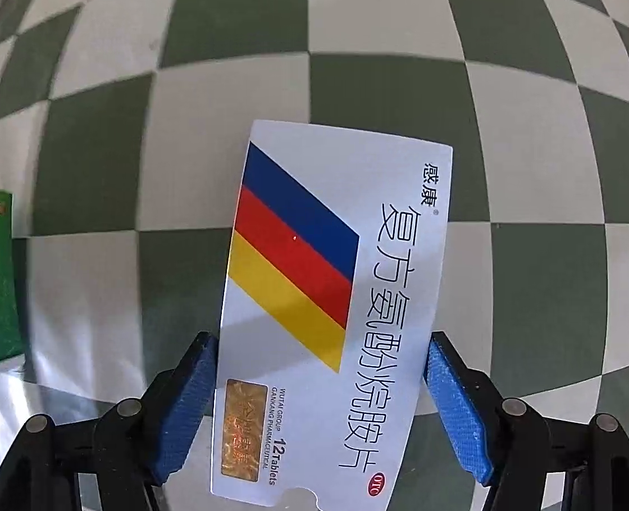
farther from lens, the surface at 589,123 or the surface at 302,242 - the surface at 589,123
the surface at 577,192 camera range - 160 mm
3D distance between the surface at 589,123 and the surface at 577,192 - 56 mm
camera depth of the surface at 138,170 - 167 mm
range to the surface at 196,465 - 158 mm
